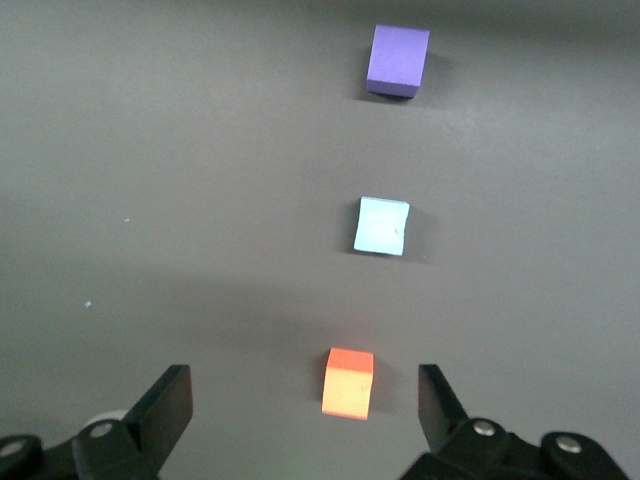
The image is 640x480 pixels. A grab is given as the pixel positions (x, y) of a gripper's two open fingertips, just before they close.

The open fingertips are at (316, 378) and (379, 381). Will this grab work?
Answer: Yes

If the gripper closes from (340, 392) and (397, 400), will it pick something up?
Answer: No

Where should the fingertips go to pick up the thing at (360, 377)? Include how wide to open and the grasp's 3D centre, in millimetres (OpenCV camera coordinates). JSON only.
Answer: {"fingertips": [[318, 376], [377, 385]], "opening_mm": 79, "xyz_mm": [34, 188, 520]}

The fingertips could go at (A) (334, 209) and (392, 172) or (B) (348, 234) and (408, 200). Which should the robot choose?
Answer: B

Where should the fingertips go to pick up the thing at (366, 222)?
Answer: [[350, 220], [410, 228]]

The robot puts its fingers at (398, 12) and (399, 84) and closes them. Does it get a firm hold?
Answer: No

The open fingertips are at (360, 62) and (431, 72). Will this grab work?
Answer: Yes

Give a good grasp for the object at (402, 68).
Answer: [[362, 60], [430, 69]]

